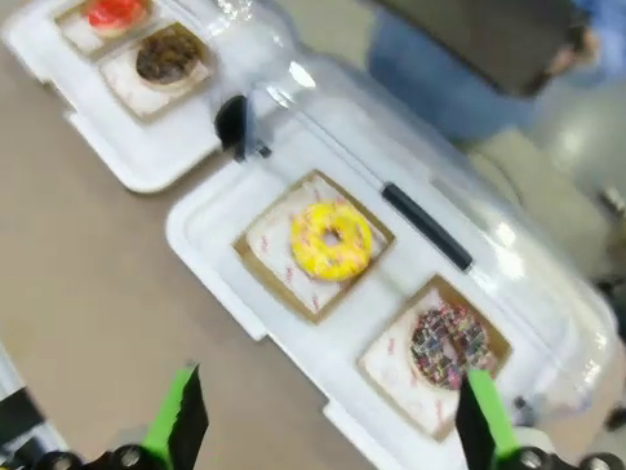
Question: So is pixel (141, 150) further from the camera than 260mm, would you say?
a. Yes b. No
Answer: a.

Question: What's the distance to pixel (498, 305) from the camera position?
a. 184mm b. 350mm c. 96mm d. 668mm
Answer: b.

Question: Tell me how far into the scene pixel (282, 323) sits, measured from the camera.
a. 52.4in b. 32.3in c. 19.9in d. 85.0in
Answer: c.

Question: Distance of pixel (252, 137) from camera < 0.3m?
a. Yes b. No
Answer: b.

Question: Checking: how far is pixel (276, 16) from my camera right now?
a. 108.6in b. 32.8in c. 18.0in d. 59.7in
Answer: c.

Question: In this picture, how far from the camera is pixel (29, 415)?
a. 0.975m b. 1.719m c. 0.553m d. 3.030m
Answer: c.

